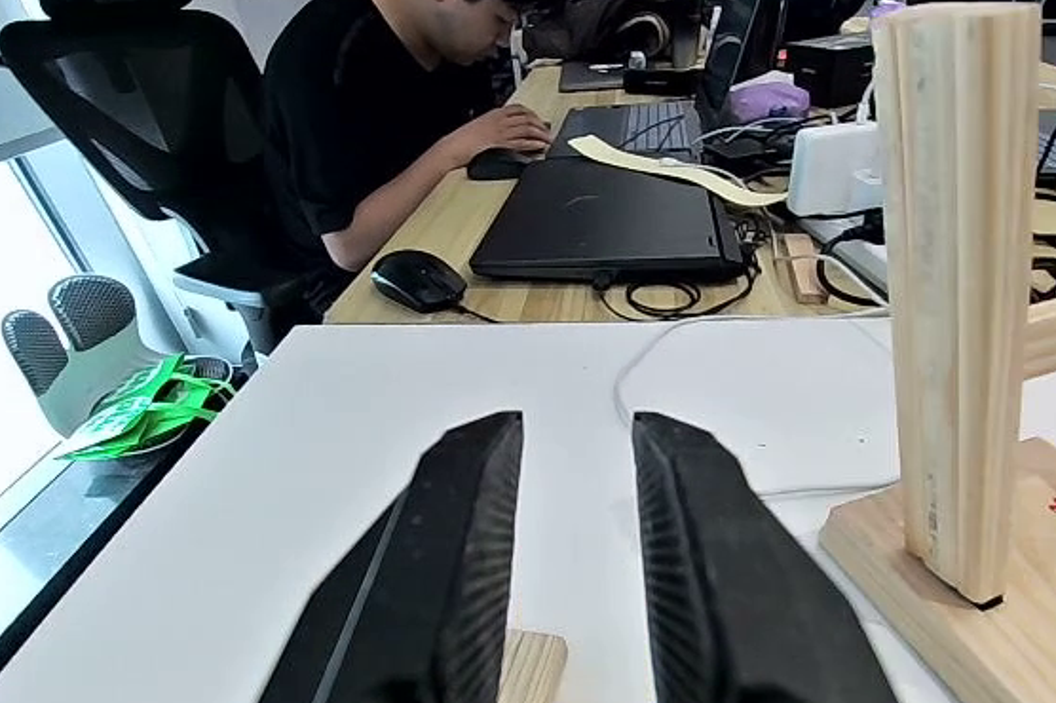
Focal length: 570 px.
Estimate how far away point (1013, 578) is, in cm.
24.3
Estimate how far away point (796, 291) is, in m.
0.500
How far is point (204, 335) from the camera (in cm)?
140.5
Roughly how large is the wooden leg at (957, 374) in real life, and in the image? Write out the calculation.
Real span ≈ 20.5 cm
Opposite edges: (957, 4), (957, 588)
Span in the image = 588 - 4 = 584 px
